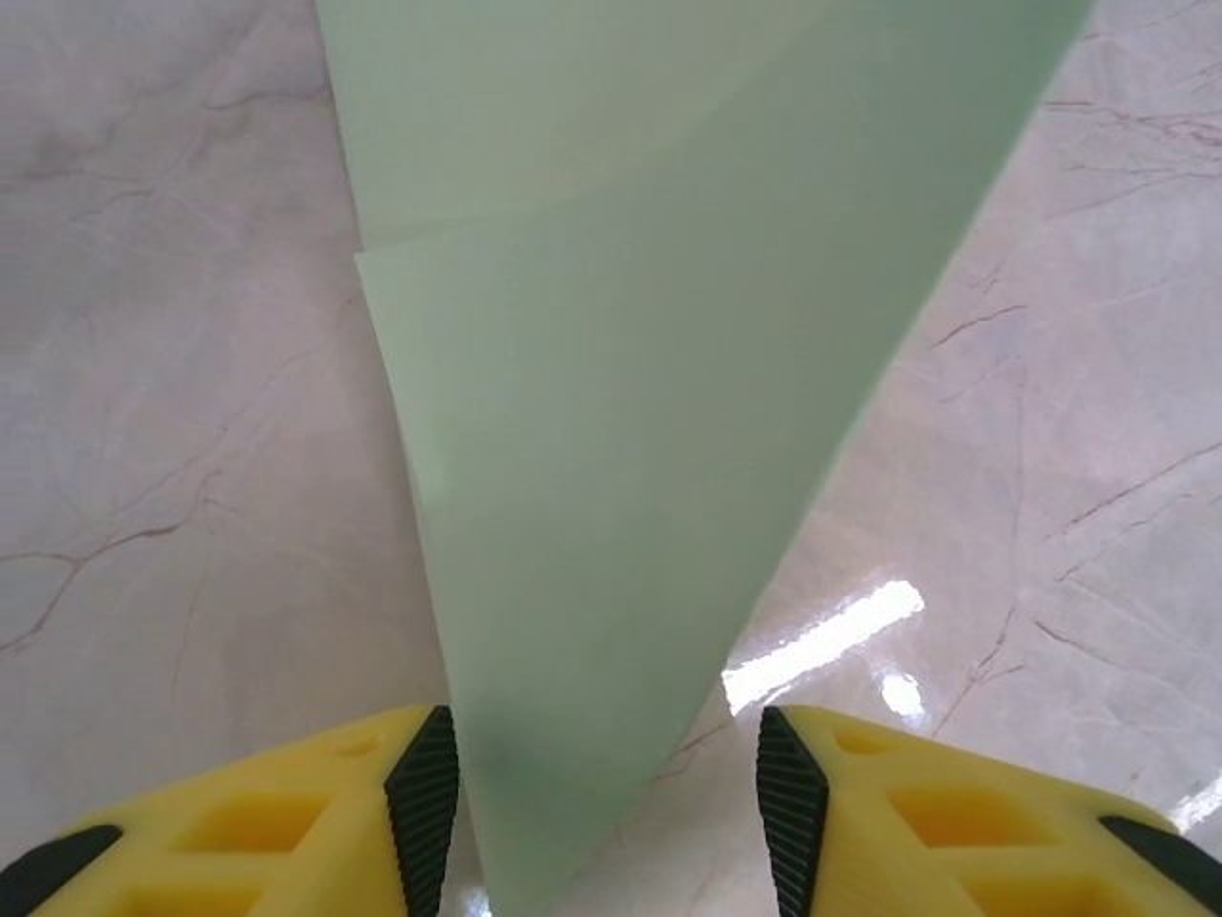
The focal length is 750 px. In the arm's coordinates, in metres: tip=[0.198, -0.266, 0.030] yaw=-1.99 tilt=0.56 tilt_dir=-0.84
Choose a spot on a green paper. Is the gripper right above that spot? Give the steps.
Green paper: pixel (634, 367)
Spot straight below the gripper: (578, 711)
Gap right in the image: about 0.008 m
Gap up in the image: about 0.050 m
Image right, in the arm's axes = (cos(yaw), sin(yaw)) = (cos(-1.99), sin(-1.99)) = (-0.407, -0.913)
Image up, in the arm's axes = (-sin(yaw), cos(yaw)) = (0.913, -0.407)
Move = gap right * image right + gap up * image up = 0.008 * (-0.407, -0.913) + 0.050 * (0.913, -0.407) = (0.042, -0.028) m
New position = tip + move = (0.198, -0.266) + (0.042, -0.028) = (0.240, -0.294) m
Length of the move = sqrt(0.042^2 + (-0.028)^2) = 0.050 m
Lined up (within 0.02 m)? 0.050 >= 0.02, so no
